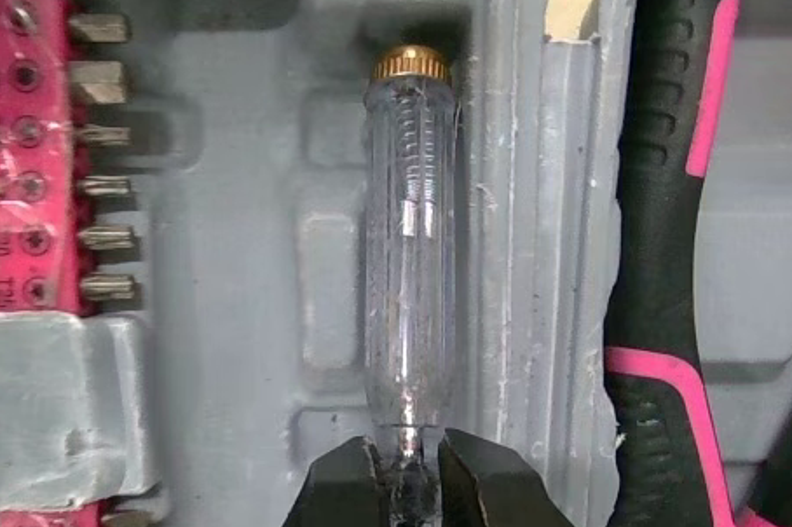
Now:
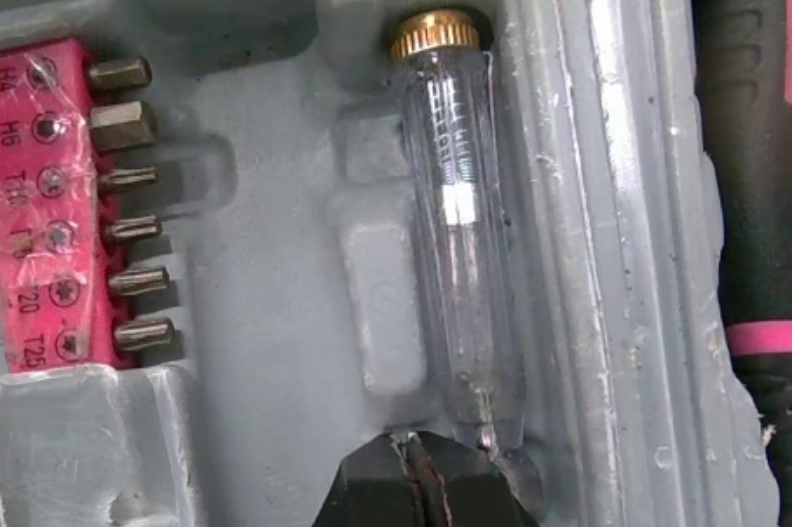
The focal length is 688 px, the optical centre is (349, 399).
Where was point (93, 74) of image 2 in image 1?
[73, 23]
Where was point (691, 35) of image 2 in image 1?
[625, 96]
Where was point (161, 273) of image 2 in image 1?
[128, 232]
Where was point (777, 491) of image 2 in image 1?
[618, 483]
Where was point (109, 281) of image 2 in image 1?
[77, 235]
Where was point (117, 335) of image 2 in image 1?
[82, 286]
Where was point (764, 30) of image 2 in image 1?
[682, 105]
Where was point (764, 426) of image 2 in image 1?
[618, 433]
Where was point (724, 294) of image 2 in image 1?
[609, 322]
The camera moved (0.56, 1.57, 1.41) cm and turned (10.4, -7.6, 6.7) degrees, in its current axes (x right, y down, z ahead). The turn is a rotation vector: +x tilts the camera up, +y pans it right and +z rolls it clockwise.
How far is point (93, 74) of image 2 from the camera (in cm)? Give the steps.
Same point in image 1: (73, 23)
Lens distortion: small
Corrected for the turn = (73, 23) rotated by (-10.4, 7.6, -6.7) degrees = (160, 209)
Parallax in y = 209 - 74 = 135 px
Pixels from centre = 209 - 399 = -190 px
Depth = (focal length · move down - pixels from centre · move ahead) / parallax = (688 · 1.57 - (-190) · 1.41) / 135 = (1080.16 - (-267.9)) / 135 = 1348.06 / 135 = 10.0 cm
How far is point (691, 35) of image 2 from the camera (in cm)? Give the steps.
Same point in image 1: (625, 96)
Lens distortion: small
Corrected for the turn = (625, 96) rotated by (-10.4, 7.6, -6.7) degrees = (684, 188)
Parallax in y = 188 - 35 = 153 px
Pixels from centre = 188 - 399 = -211 px
Depth = (focal length · move down - pixels from centre · move ahead) / parallax = (688 · 1.57 - (-211) · 1.41) / 153 = (1080.16 - (-297.51)) / 153 = 1377.67 / 153 = 9.0 cm
